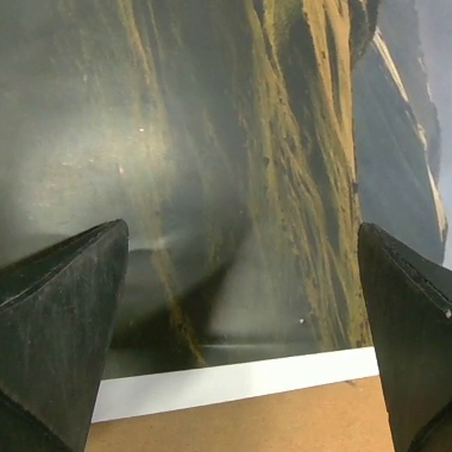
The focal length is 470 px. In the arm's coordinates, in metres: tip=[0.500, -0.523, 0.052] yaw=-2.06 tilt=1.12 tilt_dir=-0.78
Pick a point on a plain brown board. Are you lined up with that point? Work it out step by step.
Plain brown board: at (341, 418)
Where the gripper would land if lowered straight down: (212, 235)
Offset right in the picture: about 0.060 m
Offset up in the picture: about -0.073 m
Picture right, in the arm's axes = (cos(yaw), sin(yaw)) = (cos(-2.06), sin(-2.06)) = (-0.470, -0.883)
Picture up, in the arm's axes = (-sin(yaw), cos(yaw)) = (0.883, -0.470)
Move = offset right * picture right + offset up * picture up = 0.060 * (-0.470, -0.883) + (-0.073) * (0.883, -0.470) = (-0.093, -0.019) m
Target = tip + move = (0.500, -0.523) + (-0.093, -0.019) = (0.407, -0.542) m
Distance to move = sqrt((-0.093)^2 + (-0.019)^2) = 0.095 m
Lined up (within 0.02 m)? 0.095 >= 0.02, so no
